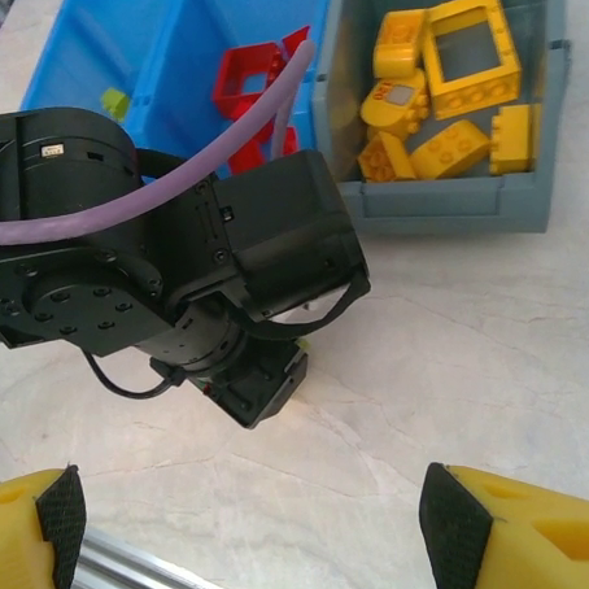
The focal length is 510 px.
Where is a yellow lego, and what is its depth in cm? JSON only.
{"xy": [496, 86], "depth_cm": 40.3}
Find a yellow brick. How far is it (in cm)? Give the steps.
Pixel: (397, 49)
Edge pixels: (377, 39), (420, 47)
Span in pixels = sqrt((420 - 377)**2 + (47 - 39)**2) = 44 px
Physical span ~ 3.7 cm
Distance from the camera = focal length * physical span / span in pixels = 510 * 3.7 / 44 = 42.9 cm
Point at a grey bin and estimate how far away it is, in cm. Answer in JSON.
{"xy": [475, 203], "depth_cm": 34.5}
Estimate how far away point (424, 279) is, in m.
0.395
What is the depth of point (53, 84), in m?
0.520
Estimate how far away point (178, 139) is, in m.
0.457
